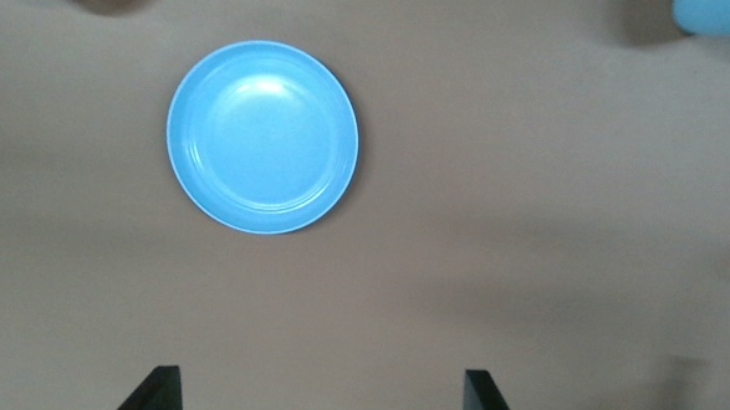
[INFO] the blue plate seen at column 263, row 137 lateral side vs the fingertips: left
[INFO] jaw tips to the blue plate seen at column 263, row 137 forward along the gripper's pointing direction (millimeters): 361
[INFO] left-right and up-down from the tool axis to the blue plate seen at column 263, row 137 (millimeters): left 87; up 91
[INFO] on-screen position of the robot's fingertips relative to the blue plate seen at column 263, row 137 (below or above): below
